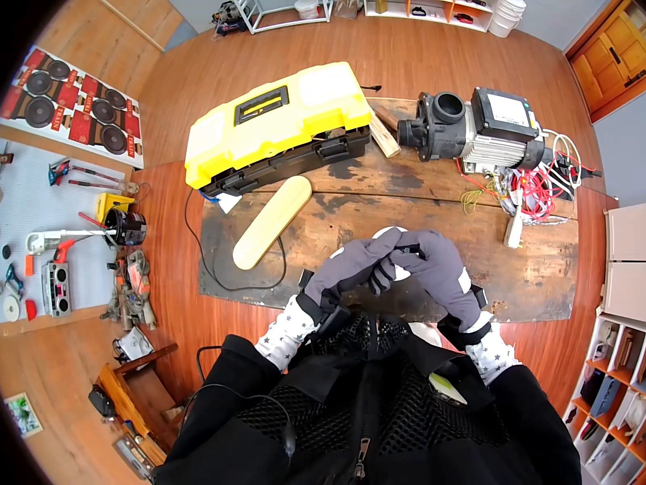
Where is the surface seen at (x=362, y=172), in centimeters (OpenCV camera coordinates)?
(9.7, -17.6, 60.3)

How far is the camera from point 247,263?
2.105 feet

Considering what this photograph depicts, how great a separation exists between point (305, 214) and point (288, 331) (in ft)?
1.103

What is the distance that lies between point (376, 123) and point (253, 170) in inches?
12.94

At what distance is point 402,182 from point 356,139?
18.4cm

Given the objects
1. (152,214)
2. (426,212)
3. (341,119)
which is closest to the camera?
(341,119)

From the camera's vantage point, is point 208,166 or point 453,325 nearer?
point 453,325

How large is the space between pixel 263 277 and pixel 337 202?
0.904 ft

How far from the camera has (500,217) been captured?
1.738 feet

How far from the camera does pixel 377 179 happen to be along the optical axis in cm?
59.5

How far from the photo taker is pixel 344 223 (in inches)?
24.04

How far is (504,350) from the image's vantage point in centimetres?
29.1

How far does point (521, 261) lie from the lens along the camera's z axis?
0.510m

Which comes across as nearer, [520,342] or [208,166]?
[208,166]

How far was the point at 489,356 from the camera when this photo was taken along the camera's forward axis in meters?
0.291

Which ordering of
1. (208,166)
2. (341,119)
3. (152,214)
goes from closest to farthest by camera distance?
(341,119) → (208,166) → (152,214)

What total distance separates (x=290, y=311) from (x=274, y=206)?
0.332 metres

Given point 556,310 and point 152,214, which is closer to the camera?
point 556,310

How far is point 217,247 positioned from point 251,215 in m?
0.141

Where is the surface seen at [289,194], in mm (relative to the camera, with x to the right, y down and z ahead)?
(-87, -121, 621)

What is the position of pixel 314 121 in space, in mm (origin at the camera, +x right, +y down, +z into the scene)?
(-20, -213, 400)

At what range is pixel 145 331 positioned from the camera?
1.659 meters

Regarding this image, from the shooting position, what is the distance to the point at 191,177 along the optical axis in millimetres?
463
